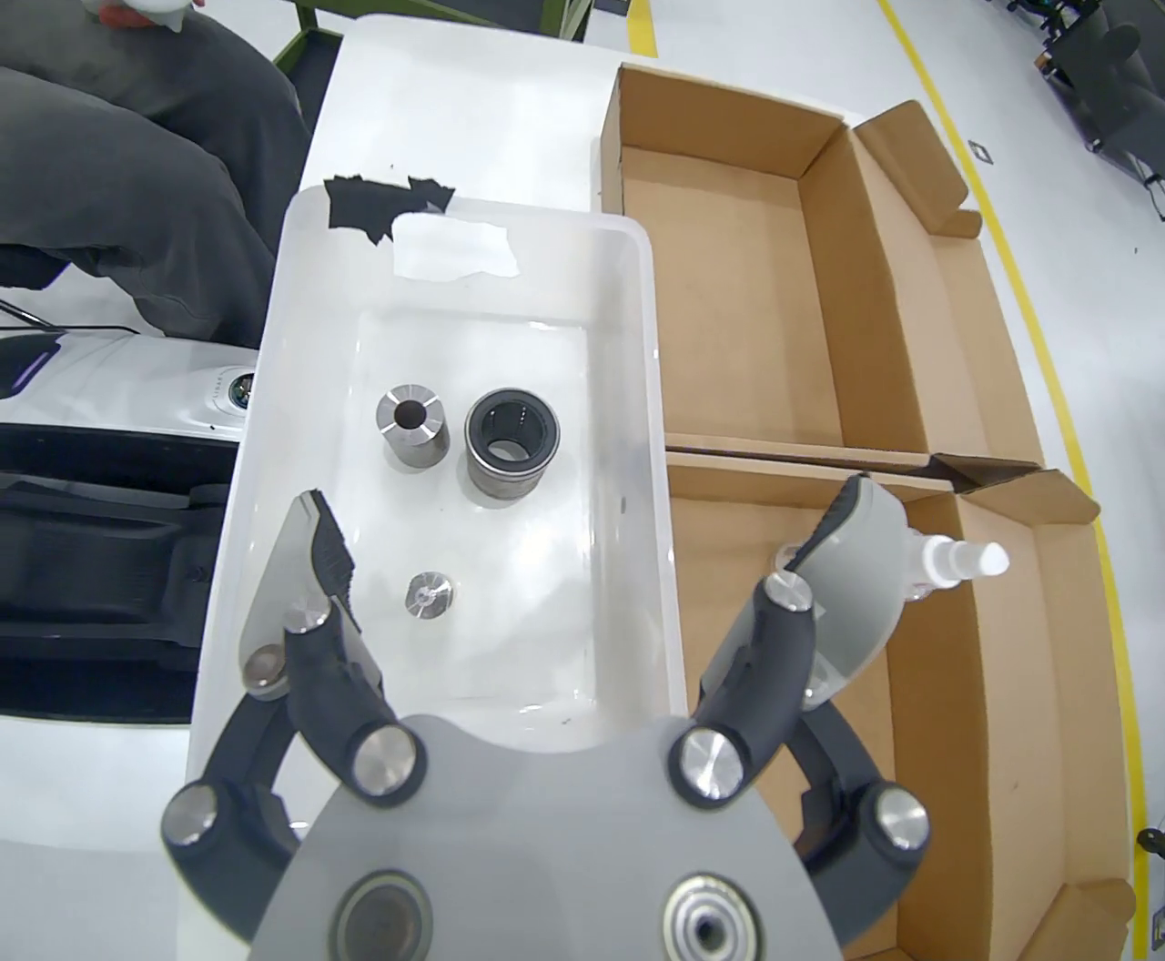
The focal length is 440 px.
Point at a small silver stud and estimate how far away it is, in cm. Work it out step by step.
Pixel: (429, 593)
Edge pixels: (429, 571), (429, 619)
Size in pixels = 619 - 571 = 48 px
Actual size ≈ 2.6 cm
Depth = focal length × actual size / size in pixels = 440 × 2.6 / 48 = 23.8 cm
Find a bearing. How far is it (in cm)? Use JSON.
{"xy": [509, 443], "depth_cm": 30.3}
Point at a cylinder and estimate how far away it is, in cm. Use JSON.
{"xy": [414, 425], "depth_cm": 26.3}
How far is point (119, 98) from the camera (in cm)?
39.2
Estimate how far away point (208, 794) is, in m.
0.06
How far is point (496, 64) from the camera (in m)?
0.40
